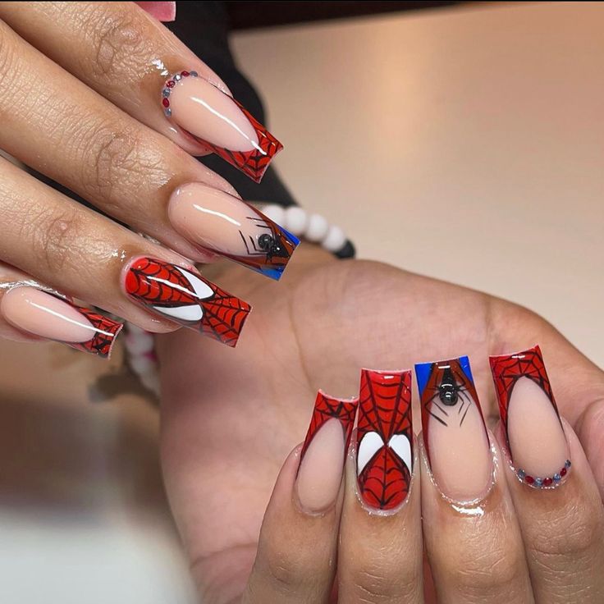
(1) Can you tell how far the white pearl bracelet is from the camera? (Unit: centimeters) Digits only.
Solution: 29.7
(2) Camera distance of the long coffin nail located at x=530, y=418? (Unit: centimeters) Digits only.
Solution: 20.0
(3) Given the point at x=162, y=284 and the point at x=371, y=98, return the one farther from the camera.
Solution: point at x=371, y=98
